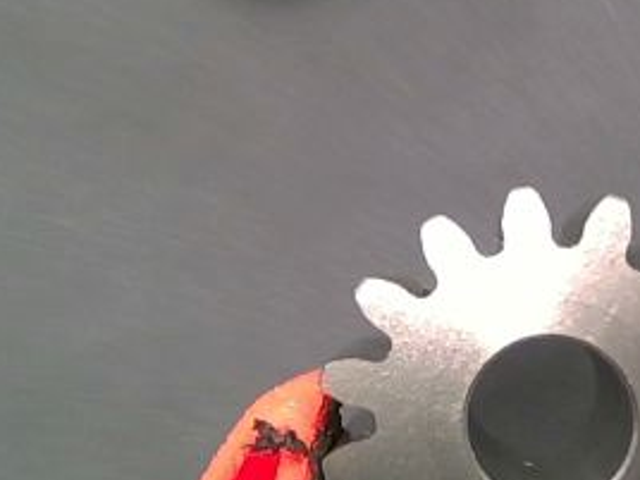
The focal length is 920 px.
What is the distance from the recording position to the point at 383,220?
140mm

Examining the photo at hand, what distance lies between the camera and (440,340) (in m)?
0.080

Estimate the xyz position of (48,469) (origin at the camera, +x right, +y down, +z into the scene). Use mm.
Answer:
(-40, 34, 150)

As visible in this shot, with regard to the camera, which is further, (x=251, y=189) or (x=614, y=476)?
(x=251, y=189)

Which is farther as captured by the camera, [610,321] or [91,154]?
[91,154]

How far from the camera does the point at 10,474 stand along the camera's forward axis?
15.1 centimetres

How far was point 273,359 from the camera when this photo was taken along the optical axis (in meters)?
0.143

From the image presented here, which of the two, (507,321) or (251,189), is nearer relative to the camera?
(507,321)

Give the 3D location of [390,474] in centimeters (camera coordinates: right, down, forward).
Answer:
(0.6, 2.0, 8.1)

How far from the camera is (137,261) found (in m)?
0.148

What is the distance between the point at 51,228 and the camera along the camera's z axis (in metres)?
0.151

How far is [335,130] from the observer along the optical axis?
14.2 cm

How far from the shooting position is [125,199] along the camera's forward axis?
0.149 m

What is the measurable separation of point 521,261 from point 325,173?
6.7cm

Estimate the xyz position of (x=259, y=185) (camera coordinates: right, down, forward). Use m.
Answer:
(-0.009, -0.009, 0.145)

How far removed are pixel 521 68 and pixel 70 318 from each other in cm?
8.0

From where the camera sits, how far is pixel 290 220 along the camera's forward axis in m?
0.143

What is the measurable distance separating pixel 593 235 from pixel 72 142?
9.7 centimetres

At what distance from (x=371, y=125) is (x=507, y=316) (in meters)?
0.067
